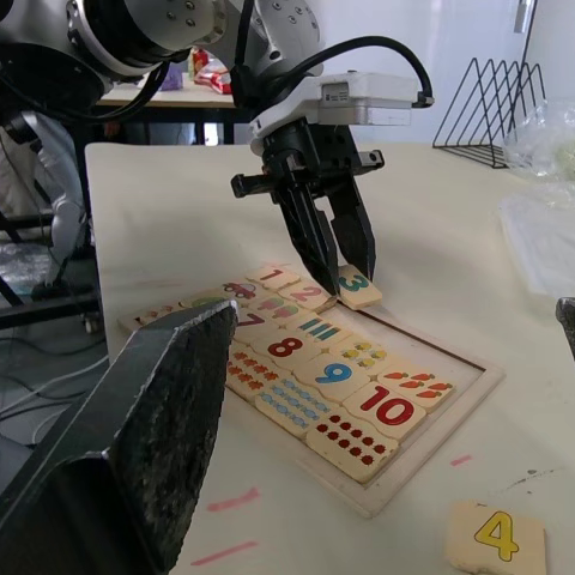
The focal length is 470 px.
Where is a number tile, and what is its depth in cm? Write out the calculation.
Location: (373, 404)
Edge pixels: (356, 392), (414, 428)
Size in pixels = sqrt((414 - 356)^2 + (428 - 392)^2) = 68 px
Physical size ≈ 3.5 cm
Distance from the camera = focal length * physical size / size in pixels = 470 * 3.5 / 68 = 24.2 cm
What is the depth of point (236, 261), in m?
0.387
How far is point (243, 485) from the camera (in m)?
0.192
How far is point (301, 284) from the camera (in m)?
0.348
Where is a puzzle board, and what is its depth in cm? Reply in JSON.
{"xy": [410, 443], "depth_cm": 21.8}
